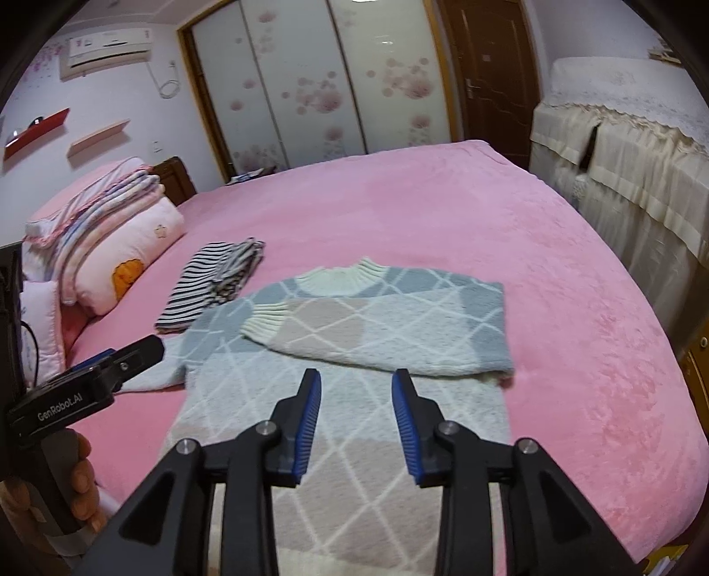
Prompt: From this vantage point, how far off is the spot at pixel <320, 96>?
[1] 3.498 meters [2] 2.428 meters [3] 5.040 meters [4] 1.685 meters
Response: 4

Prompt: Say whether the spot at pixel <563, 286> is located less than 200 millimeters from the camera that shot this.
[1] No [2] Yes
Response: 1

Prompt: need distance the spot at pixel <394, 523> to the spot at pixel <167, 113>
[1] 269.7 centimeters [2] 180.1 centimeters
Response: 1

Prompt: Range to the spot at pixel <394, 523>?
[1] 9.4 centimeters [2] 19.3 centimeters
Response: 2

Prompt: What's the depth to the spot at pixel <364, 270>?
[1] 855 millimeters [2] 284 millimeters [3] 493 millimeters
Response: 3

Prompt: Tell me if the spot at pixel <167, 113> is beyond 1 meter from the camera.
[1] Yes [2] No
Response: 1

